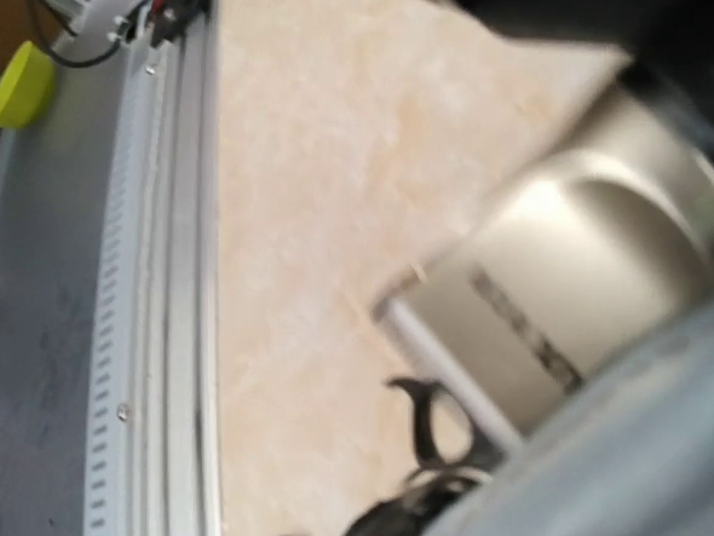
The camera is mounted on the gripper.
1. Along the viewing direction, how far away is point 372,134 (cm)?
About 26.4 cm
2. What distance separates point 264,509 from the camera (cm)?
About 23.7 cm
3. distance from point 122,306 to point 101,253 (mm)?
About 71 mm
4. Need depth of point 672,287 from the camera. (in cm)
About 7.4 cm
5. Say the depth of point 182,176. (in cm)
About 37.4 cm
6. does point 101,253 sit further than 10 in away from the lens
Yes
